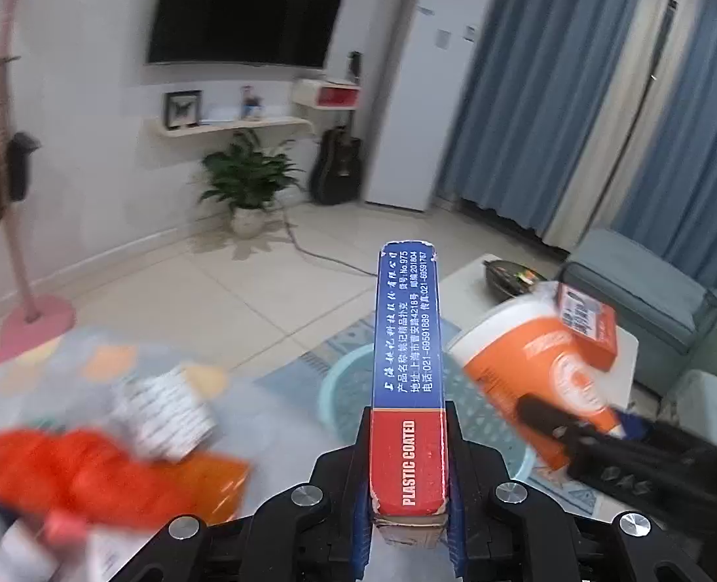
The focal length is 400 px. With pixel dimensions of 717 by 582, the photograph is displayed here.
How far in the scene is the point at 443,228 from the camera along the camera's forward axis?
8.909 feet

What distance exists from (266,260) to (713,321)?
2060 mm

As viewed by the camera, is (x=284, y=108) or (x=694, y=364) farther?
(x=284, y=108)

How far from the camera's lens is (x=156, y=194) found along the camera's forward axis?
1.711m

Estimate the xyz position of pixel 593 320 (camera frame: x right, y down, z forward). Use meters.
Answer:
(0.728, 0.084, 1.101)

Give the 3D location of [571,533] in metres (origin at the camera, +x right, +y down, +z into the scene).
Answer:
(0.039, 0.046, 0.058)

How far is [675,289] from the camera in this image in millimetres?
1625

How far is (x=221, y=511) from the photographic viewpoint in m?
0.230

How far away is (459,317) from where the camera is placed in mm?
1099

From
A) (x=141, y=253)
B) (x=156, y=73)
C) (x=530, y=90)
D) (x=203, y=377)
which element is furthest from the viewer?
(x=530, y=90)

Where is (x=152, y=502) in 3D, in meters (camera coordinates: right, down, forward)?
(-0.111, 0.105, 0.168)

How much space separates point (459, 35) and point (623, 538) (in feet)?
8.801

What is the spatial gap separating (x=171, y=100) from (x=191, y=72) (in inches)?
6.02

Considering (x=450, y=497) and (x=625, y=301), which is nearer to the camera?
(x=450, y=497)

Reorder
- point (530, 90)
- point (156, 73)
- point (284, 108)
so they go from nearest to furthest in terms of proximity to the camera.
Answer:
point (156, 73) < point (284, 108) < point (530, 90)

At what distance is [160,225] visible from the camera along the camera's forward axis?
1.807 m

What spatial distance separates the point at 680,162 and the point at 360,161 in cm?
215.6

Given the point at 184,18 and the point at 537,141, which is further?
the point at 537,141

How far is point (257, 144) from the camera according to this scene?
2.004 m

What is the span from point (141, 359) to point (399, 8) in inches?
110.01

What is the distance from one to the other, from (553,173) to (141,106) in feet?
7.985

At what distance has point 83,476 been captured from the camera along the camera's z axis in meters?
0.157

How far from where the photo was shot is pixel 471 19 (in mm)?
2031
